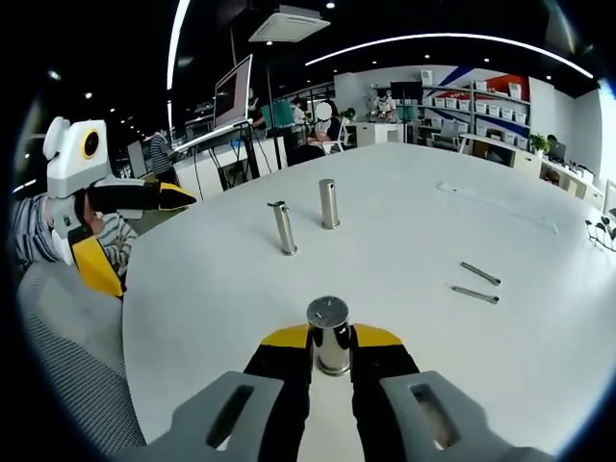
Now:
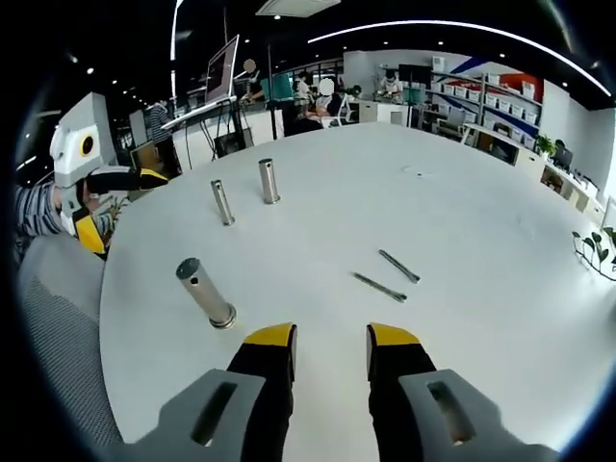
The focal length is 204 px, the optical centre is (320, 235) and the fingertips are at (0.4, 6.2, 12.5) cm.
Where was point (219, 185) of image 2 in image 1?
[284, 207]
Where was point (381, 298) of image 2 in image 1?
[480, 303]
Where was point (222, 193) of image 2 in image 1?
[286, 217]
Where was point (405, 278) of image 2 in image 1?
[489, 283]
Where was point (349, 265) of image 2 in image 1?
[440, 279]
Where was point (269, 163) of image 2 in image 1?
[332, 183]
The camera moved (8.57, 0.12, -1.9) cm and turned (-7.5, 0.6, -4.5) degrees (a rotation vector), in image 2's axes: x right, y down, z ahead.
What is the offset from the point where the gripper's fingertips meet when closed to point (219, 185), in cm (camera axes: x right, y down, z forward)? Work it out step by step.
Same point in image 1: (284, 207)
Lens distortion: too large to triangulate
Estimated depth ≈ 22.0 cm
Right of the camera ≈ -12.2 cm
Down from the camera ≈ -6.1 cm
Offset = (right, down, depth) - fingertips = (-12.2, -6.1, 22.0) - (0.4, 6.2, 12.5) = (-12.6, -12.3, 9.5) cm
Is that point where the fingertips would close? no
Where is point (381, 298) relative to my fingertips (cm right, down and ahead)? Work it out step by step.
Same point in image 1: (480, 303)
Lens distortion: too large to triangulate
Estimated depth ≈ 16.4 cm
Right of the camera ≈ 5.2 cm
Down from the camera ≈ 5.3 cm
Offset = (right, down, depth) - fingertips = (5.2, 5.3, 16.4) - (0.4, 6.2, 12.5) = (4.8, -0.9, 3.9) cm
Is that point where the fingertips would close? no
